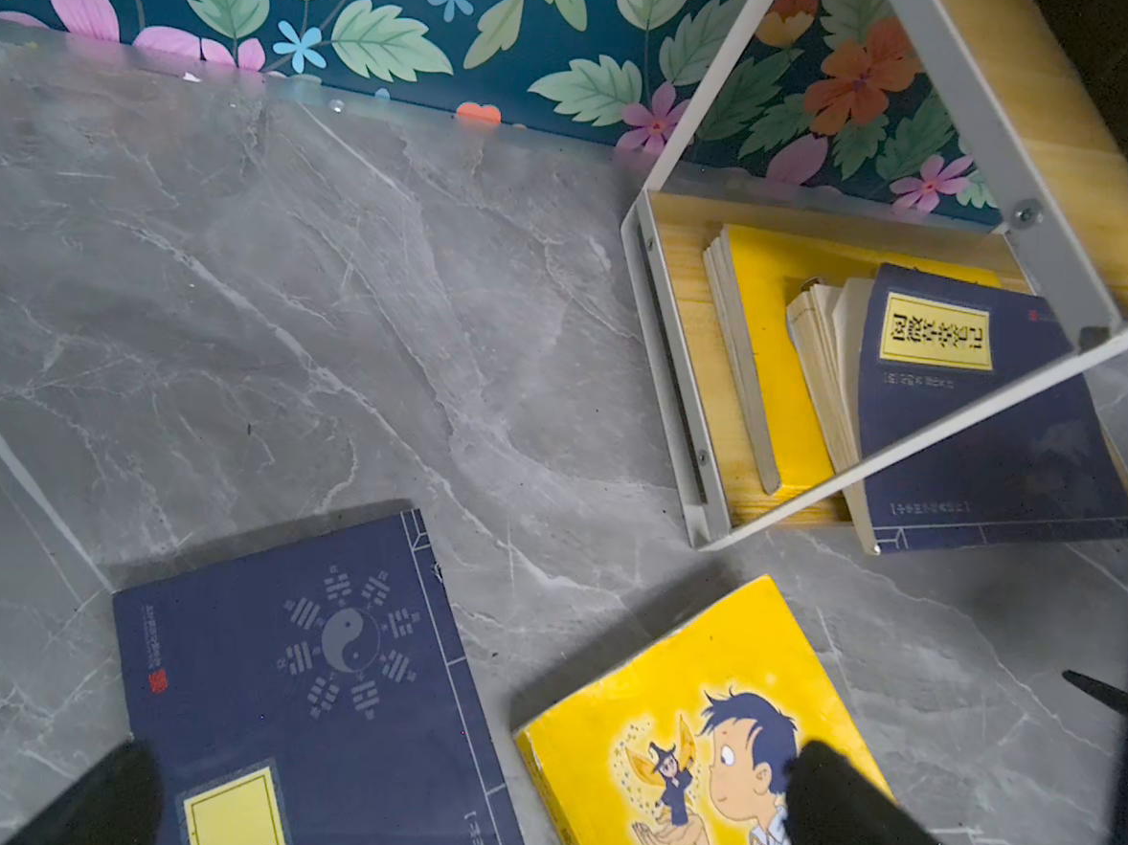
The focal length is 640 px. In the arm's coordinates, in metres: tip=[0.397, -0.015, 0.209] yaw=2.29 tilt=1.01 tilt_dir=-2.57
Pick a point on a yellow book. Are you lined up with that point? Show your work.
Yellow book: at (769, 350)
Spot straight below the gripper: (360, 806)
Gap right in the image ≈ 0.192 m
Gap up in the image ≈ 0.192 m
Image right, in the arm's axes = (cos(yaw), sin(yaw)) = (cos(2.29), sin(2.29)) = (-0.659, 0.752)
Image up, in the arm's axes = (-sin(yaw), cos(yaw)) = (-0.752, -0.659)
Move = gap right × image right + gap up × image up = 0.192 × (-0.659, 0.752) + 0.192 × (-0.752, -0.659) = (-0.271, 0.018) m
Target = tip + move = (0.397, -0.015) + (-0.271, 0.018) = (0.126, 0.003) m
Length of the move = √((-0.271)² + 0.018²) = 0.272 m
Lined up (within 0.02 m)? 0.272 ≥ 0.02, so no
